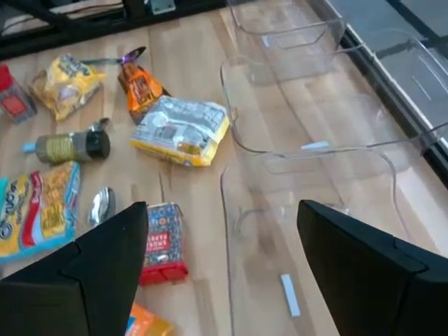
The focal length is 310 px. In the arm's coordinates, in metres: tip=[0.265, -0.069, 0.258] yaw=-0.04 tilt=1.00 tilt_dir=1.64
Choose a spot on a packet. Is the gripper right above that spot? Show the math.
Packet: at (35, 206)
Going straight down, the gripper lands at: (254, 328)
Gap right in the image ≈ -0.271 m
Gap up in the image ≈ 0.142 m
Image right, in the arm's axes = (cos(yaw), sin(yaw)) = (cos(-0.04), sin(-0.04)) = (0.999, -0.040)
Image up, in the arm's axes = (-sin(yaw), cos(yaw)) = (0.040, 0.999)
Move = gap right × image right + gap up × image up = -0.271 × (0.999, -0.040) + 0.142 × (0.040, 0.999) = (-0.265, 0.153) m
New position = tip + move = (0.265, -0.069) + (-0.265, 0.153) = (0.000, 0.084) m
Length of the move = √((-0.265)² + 0.153²) = 0.306 m
Lined up (within 0.02 m)? 0.306 ≥ 0.02, so no
